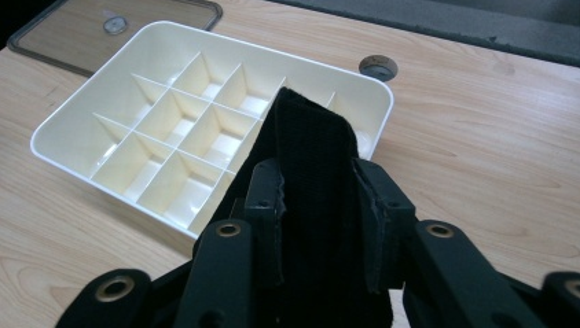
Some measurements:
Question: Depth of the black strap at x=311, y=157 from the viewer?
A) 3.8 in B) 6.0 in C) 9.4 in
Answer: A) 3.8 in

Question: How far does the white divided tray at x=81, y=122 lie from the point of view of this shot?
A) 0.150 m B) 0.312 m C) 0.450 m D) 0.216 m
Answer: B) 0.312 m

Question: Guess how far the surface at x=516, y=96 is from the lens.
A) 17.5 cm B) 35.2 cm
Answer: B) 35.2 cm

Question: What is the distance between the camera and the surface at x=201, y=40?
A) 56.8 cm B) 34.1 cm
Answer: B) 34.1 cm

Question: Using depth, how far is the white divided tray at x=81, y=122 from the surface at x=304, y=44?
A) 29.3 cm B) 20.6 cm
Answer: A) 29.3 cm

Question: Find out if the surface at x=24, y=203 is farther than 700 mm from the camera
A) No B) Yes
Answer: A) No

